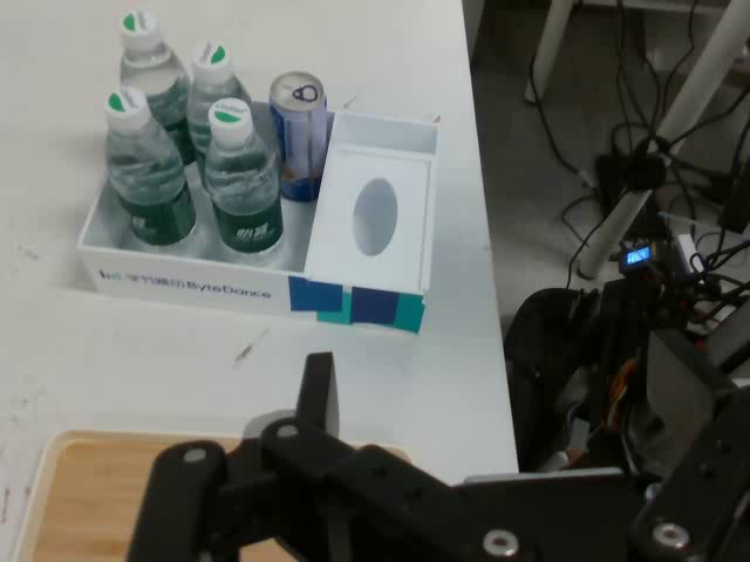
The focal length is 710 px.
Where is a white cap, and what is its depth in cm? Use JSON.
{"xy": [230, 117], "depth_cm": 53.3}
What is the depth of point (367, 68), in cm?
84.7
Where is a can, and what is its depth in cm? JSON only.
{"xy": [298, 96], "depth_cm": 62.6}
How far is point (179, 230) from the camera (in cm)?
64.3
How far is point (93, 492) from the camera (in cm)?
56.3
